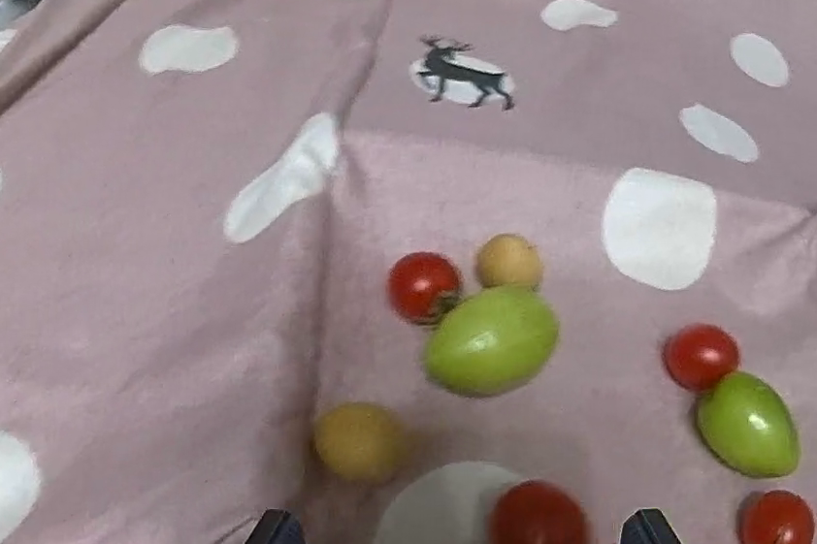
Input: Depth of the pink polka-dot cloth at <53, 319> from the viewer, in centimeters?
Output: 19.5 cm
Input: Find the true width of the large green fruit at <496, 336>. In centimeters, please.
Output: 4.7 cm
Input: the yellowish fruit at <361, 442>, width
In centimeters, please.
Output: 2.9 cm
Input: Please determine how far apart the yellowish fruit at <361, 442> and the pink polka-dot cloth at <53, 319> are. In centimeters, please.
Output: 14.0 cm
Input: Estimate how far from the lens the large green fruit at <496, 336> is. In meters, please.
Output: 0.199 m
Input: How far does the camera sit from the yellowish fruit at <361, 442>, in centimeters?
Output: 17.4 cm
